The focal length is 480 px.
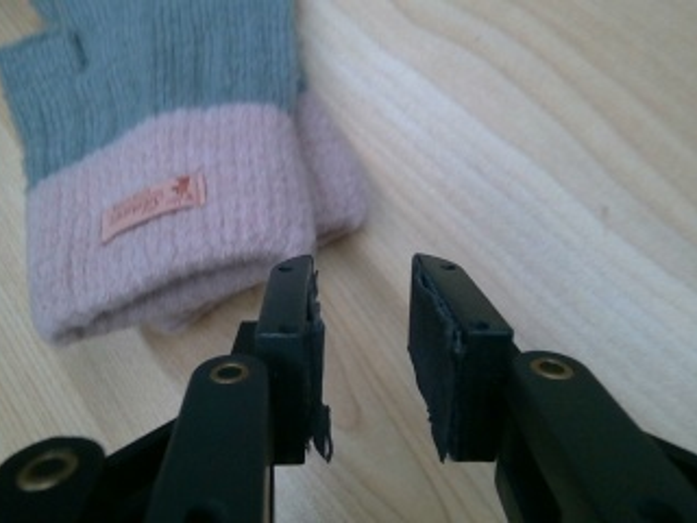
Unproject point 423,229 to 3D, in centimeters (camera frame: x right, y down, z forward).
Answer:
(2.4, -1.0, 15.6)

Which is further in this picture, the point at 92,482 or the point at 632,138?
the point at 632,138

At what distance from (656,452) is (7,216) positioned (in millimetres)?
200

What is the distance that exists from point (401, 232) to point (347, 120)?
0.046m

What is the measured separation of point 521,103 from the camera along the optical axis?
0.166m

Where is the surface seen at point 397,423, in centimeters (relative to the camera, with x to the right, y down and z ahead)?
(1.4, 4.8, 14.1)

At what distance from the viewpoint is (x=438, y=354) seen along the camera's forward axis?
0.269ft

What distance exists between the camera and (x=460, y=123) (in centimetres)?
16.5

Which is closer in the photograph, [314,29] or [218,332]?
[218,332]

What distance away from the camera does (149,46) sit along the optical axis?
0.164 m

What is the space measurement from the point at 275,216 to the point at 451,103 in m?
0.080

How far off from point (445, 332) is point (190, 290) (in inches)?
3.15

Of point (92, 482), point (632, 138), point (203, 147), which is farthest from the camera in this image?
point (632, 138)

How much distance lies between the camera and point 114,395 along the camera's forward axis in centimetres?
14.9

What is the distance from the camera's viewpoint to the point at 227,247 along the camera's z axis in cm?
12.5

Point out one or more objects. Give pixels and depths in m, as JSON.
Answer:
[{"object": "pink cuff", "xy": [179, 234], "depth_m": 0.122}, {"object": "small orange label", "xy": [155, 205], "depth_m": 0.126}]

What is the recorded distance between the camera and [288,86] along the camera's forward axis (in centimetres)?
16.5

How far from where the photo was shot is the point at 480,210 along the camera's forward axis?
15.7 centimetres
